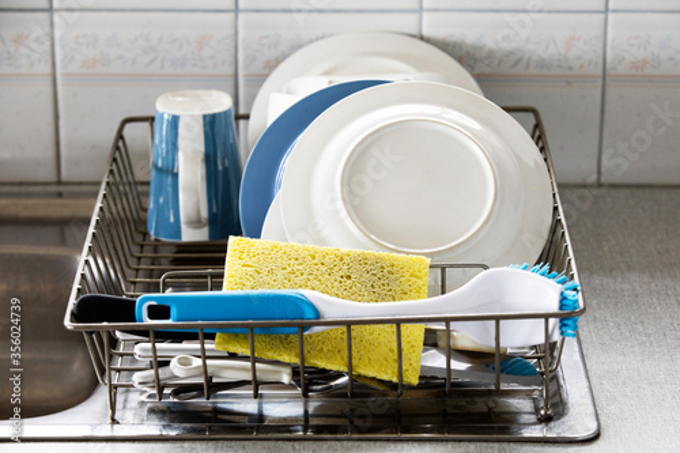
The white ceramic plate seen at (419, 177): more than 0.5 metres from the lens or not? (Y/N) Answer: Y
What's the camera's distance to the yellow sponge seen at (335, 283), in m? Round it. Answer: 0.92 metres
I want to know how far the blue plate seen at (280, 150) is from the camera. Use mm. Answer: 1045 millimetres
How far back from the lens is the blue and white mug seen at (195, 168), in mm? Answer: 1072 millimetres
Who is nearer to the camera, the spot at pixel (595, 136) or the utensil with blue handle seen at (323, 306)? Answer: The utensil with blue handle seen at (323, 306)
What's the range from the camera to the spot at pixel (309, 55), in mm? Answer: 1145 millimetres
